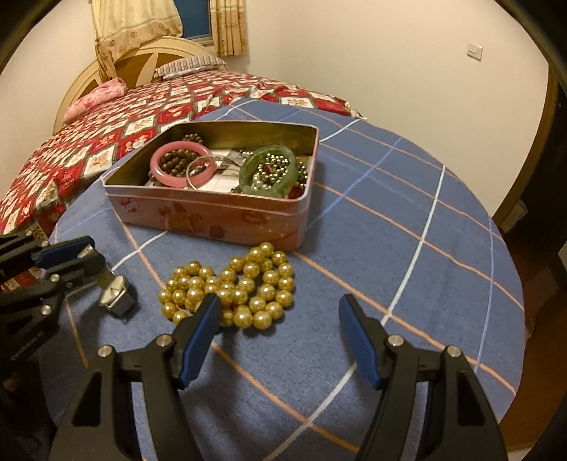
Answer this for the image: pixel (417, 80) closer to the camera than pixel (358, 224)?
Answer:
no
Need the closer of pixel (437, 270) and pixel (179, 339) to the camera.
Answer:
pixel (179, 339)
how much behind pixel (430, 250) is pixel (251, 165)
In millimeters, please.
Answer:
51 mm
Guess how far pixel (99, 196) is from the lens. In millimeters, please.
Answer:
208 mm
